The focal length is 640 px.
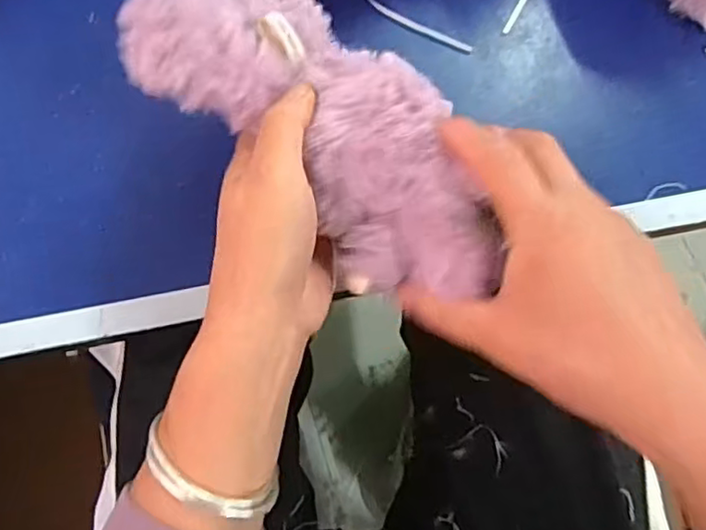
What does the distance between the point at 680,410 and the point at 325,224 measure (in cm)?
16.2

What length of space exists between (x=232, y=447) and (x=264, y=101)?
0.537 feet

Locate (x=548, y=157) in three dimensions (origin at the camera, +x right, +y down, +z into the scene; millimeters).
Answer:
(85, -50, 311)

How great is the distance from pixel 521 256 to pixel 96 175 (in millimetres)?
259

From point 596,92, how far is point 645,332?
22.3cm

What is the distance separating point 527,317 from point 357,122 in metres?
0.114

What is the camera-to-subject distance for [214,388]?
28.1cm

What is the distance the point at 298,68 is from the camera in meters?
0.321

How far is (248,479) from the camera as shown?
28.8 centimetres

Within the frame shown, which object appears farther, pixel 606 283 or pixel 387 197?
pixel 387 197

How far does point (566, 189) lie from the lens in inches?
11.79

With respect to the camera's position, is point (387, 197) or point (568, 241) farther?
point (387, 197)

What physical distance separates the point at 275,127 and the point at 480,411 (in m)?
0.296

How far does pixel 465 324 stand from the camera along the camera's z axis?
1.005 feet

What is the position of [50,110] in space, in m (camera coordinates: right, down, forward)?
(-0.202, -0.103, 0.389)

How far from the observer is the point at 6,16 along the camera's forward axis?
0.409 metres

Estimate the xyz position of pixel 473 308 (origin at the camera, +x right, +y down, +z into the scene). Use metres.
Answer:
(0.051, 0.019, 0.304)

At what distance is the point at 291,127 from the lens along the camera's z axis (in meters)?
0.292

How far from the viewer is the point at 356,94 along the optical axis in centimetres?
30.3

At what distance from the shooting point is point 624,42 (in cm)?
45.9
